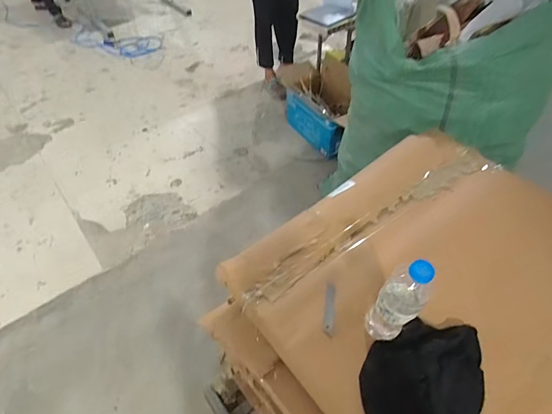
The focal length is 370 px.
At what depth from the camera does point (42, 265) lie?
1652mm

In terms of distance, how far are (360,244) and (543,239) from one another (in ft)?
1.496

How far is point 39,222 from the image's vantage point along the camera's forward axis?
1.820m

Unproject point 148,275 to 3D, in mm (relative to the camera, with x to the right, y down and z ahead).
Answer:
(-551, 298, 1605)

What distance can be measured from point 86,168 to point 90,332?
1000mm

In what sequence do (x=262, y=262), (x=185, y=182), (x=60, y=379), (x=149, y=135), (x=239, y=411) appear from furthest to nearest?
(x=149, y=135) > (x=185, y=182) > (x=60, y=379) > (x=239, y=411) > (x=262, y=262)

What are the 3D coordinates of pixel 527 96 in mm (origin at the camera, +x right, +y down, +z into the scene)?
(841, -369, 1240)

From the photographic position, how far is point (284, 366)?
0.678m

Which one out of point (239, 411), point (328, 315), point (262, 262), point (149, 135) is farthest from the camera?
point (149, 135)

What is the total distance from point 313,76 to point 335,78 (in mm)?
139

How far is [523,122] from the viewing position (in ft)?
4.444

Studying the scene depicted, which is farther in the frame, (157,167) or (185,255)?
(157,167)

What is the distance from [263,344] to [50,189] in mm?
1743

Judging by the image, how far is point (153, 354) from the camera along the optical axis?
138.2 cm

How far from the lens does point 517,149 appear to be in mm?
1447

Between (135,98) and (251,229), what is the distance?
4.570 ft

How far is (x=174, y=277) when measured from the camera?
1.575 m

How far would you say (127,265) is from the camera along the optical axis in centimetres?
165.2

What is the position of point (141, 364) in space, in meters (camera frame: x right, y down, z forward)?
(-0.495, 0.578, 1.362)

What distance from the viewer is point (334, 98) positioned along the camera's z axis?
2310 millimetres

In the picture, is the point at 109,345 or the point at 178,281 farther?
the point at 178,281

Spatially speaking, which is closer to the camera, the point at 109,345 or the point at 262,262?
the point at 262,262

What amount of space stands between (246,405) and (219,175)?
4.204ft
